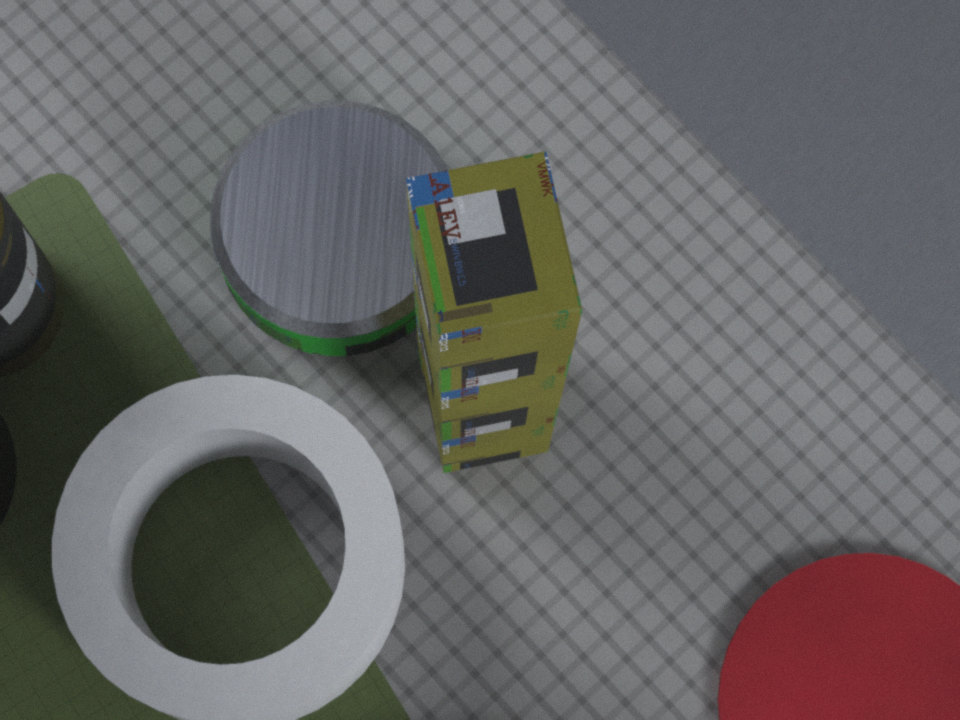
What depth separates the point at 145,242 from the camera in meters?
0.711

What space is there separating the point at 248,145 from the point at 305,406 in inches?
3.85

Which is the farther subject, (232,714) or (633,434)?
(633,434)

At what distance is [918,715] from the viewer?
672 mm

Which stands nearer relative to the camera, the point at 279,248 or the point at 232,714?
the point at 232,714

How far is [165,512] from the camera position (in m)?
0.688

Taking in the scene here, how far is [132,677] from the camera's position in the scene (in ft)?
2.059

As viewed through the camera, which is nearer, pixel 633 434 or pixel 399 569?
pixel 399 569

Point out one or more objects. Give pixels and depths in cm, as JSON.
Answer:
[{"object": "can", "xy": [322, 226], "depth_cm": 67.7}]

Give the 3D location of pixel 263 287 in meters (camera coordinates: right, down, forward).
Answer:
(-0.073, -0.024, 0.672)

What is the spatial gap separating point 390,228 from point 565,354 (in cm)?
14.2

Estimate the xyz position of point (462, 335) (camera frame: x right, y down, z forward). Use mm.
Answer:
(-4, -6, 507)

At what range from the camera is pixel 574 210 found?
0.716 m

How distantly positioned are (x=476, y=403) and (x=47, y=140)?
0.221 metres

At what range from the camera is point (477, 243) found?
1.675ft

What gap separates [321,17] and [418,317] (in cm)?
15.6

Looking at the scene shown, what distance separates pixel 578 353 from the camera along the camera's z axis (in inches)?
27.71

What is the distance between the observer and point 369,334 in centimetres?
67.5
